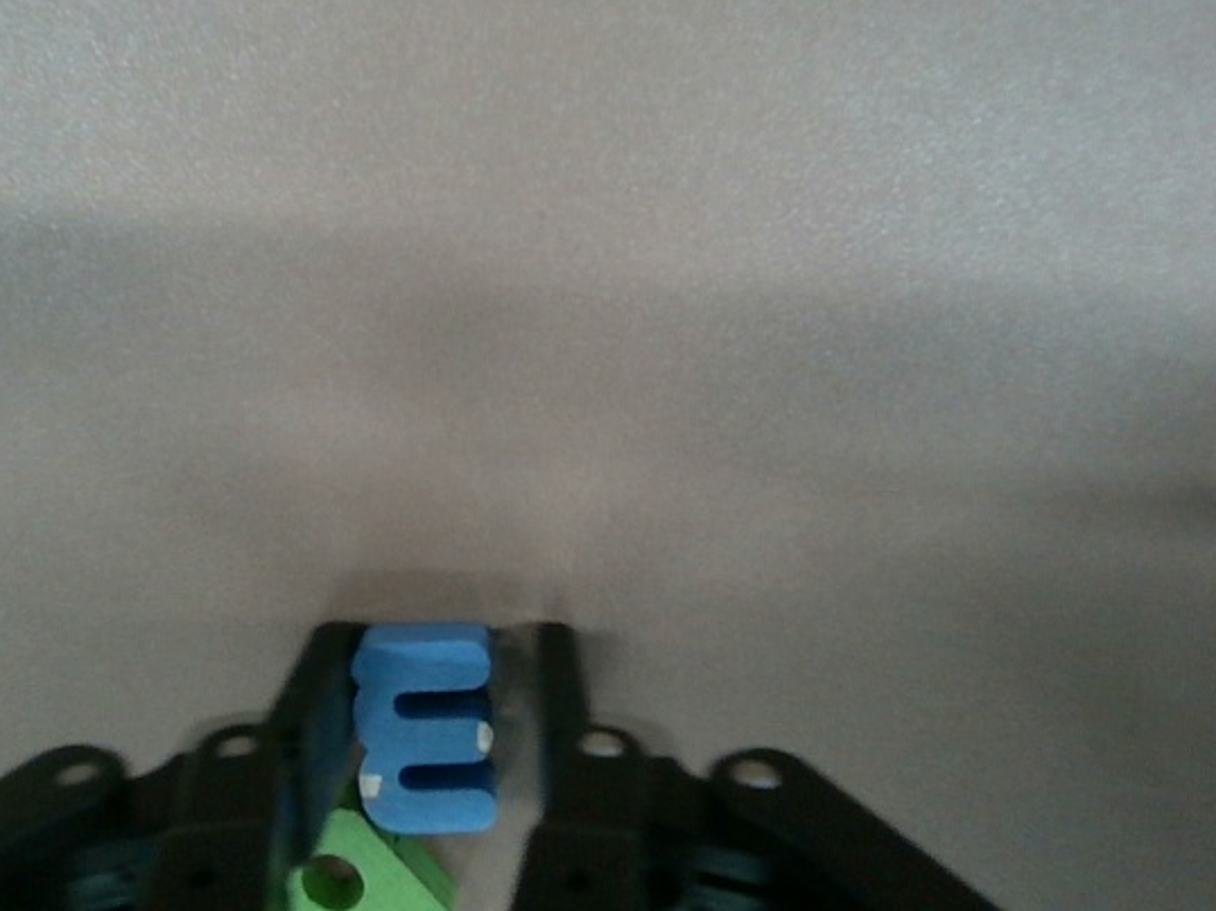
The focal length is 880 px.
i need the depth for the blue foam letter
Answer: Approximately 14.6 cm.
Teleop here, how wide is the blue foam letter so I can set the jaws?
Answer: Approximately 2.3 cm.
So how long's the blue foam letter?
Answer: Approximately 3.6 cm.
